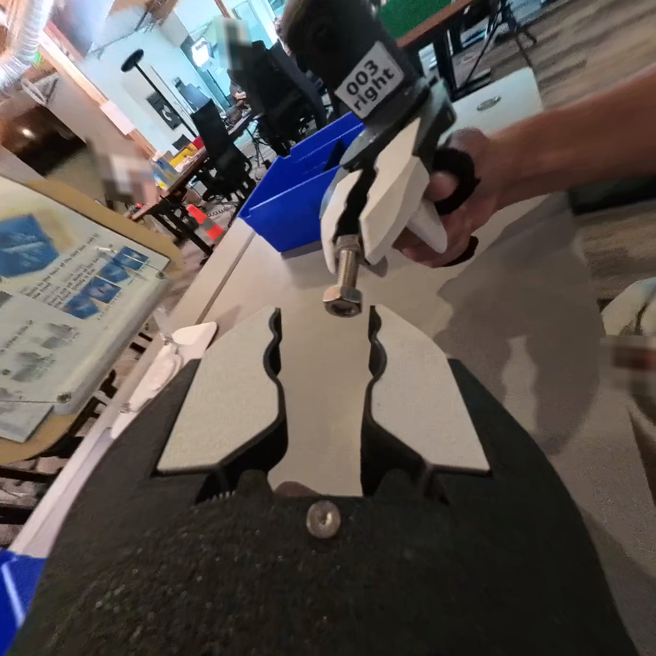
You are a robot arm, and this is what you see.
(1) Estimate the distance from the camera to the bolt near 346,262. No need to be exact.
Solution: 13 centimeters.
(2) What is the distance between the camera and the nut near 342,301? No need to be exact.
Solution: 12 centimeters.
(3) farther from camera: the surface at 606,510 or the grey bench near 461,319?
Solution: The grey bench near 461,319.
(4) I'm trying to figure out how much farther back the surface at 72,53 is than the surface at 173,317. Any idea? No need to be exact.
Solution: 356 centimeters.
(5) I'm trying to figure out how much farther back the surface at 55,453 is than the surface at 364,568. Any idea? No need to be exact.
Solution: 127 centimeters.
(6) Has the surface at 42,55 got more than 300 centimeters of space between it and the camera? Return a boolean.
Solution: True
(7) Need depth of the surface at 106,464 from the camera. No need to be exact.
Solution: 6 centimeters.
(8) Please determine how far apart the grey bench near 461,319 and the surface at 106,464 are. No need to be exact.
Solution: 27 centimeters.
